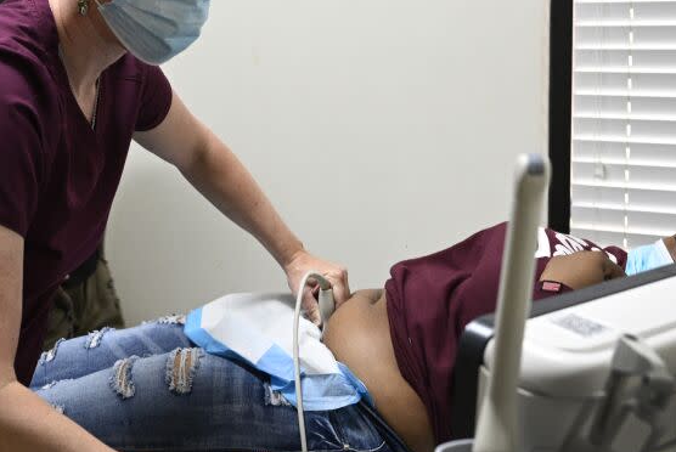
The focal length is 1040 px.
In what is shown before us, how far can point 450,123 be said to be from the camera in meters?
2.36

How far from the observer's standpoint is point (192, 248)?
9.11ft

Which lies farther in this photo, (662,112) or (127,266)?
(127,266)

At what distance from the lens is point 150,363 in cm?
162

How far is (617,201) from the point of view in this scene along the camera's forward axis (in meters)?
2.25

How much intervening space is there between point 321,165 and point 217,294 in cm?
48

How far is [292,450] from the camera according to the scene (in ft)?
5.02

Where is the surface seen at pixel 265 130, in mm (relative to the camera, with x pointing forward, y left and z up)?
(2623, 183, 241)

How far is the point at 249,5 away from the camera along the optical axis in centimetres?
259

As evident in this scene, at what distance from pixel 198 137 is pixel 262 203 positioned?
0.58 ft

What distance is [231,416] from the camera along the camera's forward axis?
155 centimetres

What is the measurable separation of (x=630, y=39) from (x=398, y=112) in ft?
1.80

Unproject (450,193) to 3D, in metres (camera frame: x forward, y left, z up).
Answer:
(2.38, -0.26, 0.07)

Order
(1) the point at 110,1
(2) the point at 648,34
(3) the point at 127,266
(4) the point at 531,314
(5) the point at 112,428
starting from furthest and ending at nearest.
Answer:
(3) the point at 127,266 > (2) the point at 648,34 > (5) the point at 112,428 > (1) the point at 110,1 > (4) the point at 531,314

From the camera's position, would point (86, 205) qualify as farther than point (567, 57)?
No

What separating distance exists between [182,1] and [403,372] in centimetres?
62

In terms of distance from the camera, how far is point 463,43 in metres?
2.31

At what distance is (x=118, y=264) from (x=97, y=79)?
156 centimetres

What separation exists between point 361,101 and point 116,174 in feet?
3.60

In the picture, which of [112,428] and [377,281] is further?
[377,281]

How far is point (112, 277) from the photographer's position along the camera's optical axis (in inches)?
114

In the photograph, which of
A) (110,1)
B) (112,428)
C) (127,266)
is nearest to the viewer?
(110,1)

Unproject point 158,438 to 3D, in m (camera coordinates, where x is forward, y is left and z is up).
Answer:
(1.56, 0.27, -0.32)
